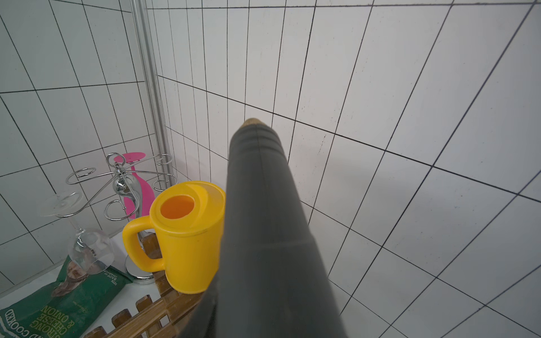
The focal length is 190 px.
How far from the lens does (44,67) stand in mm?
440

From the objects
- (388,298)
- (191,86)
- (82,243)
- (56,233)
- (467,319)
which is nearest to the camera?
(467,319)

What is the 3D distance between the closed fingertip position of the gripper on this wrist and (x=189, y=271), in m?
0.195

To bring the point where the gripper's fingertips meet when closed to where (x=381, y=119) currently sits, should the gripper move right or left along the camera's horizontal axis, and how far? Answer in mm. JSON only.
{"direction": "right", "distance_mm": 172}

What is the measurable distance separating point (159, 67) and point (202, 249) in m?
0.583

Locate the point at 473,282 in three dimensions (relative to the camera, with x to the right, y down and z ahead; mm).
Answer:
(304, 152, 272)

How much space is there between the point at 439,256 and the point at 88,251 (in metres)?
0.670

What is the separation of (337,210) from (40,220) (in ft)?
2.620

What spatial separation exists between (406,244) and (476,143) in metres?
0.171

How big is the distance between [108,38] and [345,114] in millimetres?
637

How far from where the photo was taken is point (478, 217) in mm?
245

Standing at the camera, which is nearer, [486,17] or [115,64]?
[486,17]

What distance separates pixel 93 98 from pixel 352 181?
69.4cm

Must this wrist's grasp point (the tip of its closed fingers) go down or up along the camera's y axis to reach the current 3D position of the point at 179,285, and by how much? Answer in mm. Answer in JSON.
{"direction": "down", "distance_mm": 101}

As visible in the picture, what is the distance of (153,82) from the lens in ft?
2.021

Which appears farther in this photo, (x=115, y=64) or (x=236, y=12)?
(x=115, y=64)

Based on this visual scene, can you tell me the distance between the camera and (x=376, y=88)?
26.5 centimetres

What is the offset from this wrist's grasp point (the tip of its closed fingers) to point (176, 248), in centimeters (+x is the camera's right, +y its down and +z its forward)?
(-10.3, 3.7, 12.9)

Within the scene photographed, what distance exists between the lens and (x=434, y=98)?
232mm

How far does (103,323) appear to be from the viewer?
0.453 metres

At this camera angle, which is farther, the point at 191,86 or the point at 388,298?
the point at 191,86

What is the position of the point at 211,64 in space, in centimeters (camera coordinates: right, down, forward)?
(-12.1, -23.2, 44.9)

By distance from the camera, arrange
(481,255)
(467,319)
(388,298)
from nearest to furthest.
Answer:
(481,255), (467,319), (388,298)

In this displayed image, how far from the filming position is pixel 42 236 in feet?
1.811

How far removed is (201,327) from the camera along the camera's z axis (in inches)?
2.61

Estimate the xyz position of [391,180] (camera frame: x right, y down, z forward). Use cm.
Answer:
(20.1, 1.6, 29.4)

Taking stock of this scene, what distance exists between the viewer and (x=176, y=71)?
54.3 cm
